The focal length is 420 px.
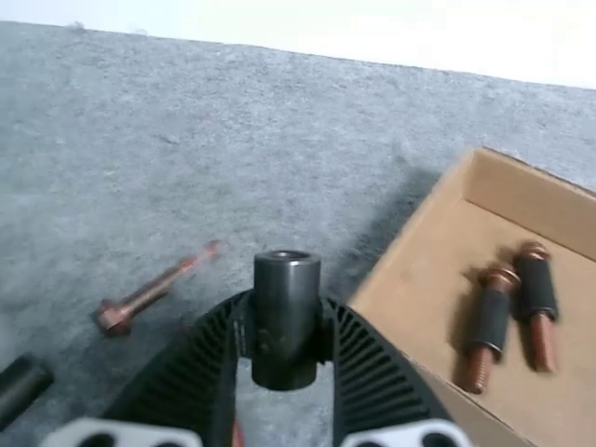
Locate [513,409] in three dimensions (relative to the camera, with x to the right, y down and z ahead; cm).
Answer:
(9.0, 8.2, 18.5)

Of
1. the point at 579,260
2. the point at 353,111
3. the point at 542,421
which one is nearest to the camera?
the point at 542,421

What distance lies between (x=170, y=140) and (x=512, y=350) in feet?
0.83

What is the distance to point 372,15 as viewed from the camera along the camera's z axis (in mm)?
387

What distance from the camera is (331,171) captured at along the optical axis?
0.29 meters

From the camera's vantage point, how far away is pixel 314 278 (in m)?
0.12

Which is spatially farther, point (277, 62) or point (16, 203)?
point (277, 62)

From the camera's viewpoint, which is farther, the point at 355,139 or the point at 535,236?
the point at 355,139

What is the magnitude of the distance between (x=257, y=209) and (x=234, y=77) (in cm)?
16.7

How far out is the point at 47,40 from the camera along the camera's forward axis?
0.40 meters

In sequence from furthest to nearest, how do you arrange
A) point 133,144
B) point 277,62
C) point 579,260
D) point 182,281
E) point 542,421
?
point 277,62 > point 133,144 > point 579,260 > point 182,281 > point 542,421

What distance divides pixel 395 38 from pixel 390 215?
21.7 centimetres

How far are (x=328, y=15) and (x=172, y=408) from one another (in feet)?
1.27

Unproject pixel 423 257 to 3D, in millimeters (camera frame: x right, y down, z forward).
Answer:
(65, 19, 241)

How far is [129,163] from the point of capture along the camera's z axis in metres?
0.28

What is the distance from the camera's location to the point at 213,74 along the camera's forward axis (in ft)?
1.23

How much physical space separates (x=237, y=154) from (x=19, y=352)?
0.571ft

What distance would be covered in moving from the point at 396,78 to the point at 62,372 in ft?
1.13

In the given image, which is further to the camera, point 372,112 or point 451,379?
point 372,112

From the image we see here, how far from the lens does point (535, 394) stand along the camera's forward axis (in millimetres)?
191

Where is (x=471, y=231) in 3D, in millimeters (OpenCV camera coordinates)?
(100, 5, 258)

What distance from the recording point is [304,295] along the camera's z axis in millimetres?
117

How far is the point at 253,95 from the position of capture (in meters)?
0.36
